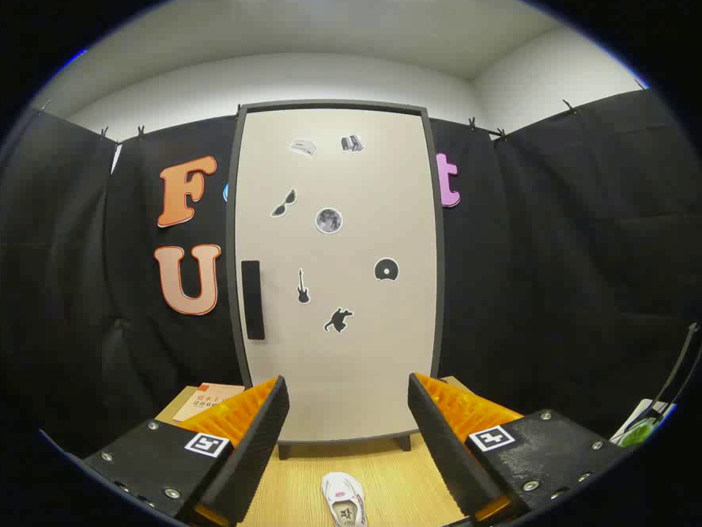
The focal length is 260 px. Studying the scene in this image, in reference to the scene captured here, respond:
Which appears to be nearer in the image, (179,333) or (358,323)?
(358,323)

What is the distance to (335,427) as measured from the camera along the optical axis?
0.44 meters

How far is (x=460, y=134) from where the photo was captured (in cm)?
116.6

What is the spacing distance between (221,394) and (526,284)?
4.635 ft

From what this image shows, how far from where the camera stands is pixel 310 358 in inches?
17.05

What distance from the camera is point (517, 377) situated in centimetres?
102.8

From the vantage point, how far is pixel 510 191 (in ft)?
3.71

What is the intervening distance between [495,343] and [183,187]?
1789 mm

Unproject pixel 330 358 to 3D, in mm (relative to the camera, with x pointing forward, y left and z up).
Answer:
(439, 37, -197)

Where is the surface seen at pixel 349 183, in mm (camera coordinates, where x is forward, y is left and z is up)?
(442, 3, 162)

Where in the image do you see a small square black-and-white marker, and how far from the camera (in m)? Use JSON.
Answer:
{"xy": [207, 444], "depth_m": 0.061}

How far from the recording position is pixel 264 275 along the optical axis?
42.0 centimetres

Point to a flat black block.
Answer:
(158, 459)

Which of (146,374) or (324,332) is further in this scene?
(146,374)

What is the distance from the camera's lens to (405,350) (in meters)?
0.46

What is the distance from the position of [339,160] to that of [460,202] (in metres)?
0.94

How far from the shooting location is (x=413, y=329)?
462mm

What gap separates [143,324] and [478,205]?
1.77 meters
